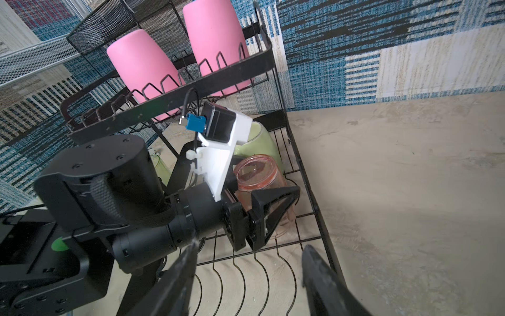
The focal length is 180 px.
### To approach the pink cup at (142, 64) from its side facing away from the gripper, should you come in from the right or left, in the camera's view?
Left.

### Rejecting the object shown higher in the frame, which of the pink cup at (142, 64) or the green mug at (260, 145) would be chosen?
The green mug.

### Someone behind the camera is looking at the green mug at (260, 145). Which way should they turn their head to see the pink cup at (142, 64), right or left?
Left.

